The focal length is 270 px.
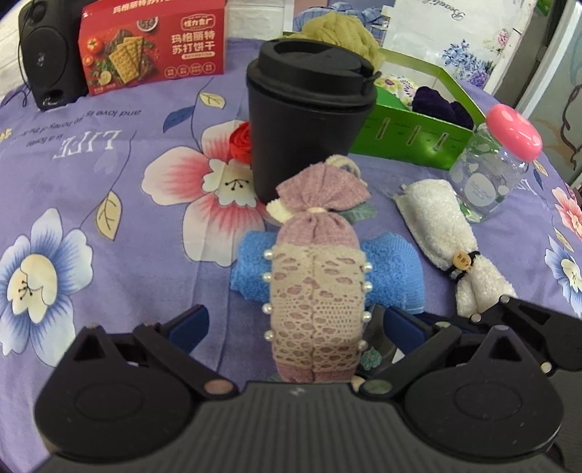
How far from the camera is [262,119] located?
0.150m

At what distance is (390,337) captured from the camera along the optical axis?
129mm

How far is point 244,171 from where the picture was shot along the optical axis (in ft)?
0.756

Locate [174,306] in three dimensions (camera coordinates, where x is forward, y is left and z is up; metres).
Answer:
(0.156, 0.080, -0.041)

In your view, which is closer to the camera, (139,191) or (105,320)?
(105,320)

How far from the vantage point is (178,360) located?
0.233 feet

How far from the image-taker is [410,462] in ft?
0.108

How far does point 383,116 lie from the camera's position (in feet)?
0.755

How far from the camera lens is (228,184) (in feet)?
0.719

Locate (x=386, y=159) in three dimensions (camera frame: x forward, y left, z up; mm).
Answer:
(281, -96, 90)

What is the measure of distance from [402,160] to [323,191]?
0.185 meters

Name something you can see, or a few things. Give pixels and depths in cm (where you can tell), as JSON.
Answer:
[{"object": "blue towel", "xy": [393, 269], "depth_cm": 15.9}, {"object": "black cup", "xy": [305, 123], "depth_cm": 14.0}, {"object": "purple floral cloth", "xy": [54, 254]}, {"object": "lace-wrapped pink pouch", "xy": [316, 291]}]

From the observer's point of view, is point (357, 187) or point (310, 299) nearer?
point (310, 299)

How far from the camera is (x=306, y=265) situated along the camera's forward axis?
122mm

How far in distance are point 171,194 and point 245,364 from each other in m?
0.144

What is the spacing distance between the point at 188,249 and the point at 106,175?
0.128 meters

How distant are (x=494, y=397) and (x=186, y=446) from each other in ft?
0.218

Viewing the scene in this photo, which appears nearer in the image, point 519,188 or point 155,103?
point 155,103
